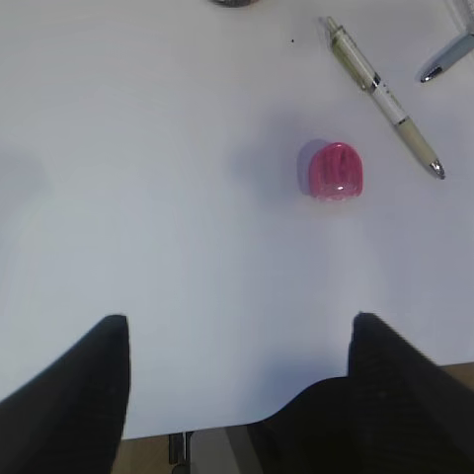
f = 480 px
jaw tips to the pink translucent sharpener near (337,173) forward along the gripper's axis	237 mm
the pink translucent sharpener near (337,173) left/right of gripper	Right
